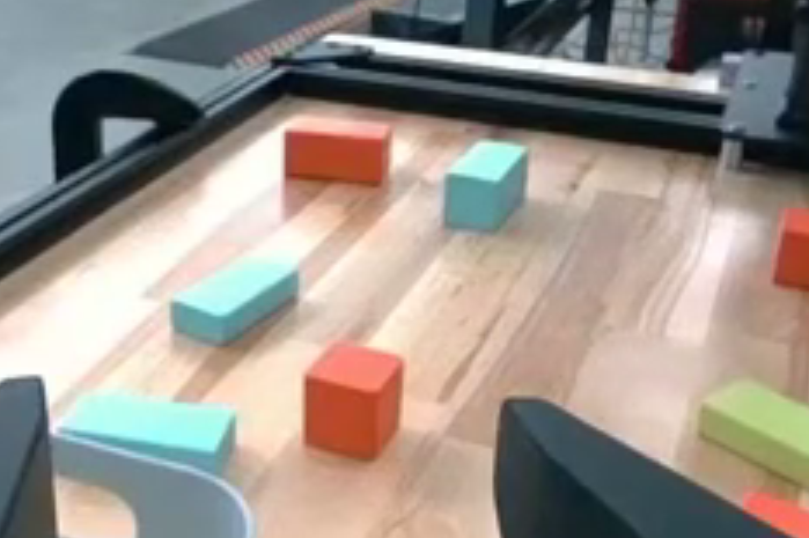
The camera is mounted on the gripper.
On which side should I place a label so it stays clear of the teal block near (x=248, y=289), right or left?
Right
If pixel rows were numbered from the bottom of the photo upward, which of the teal block near (x=248, y=289) or the red block near (x=355, y=383) would sit on a higher-numbered row?
The teal block
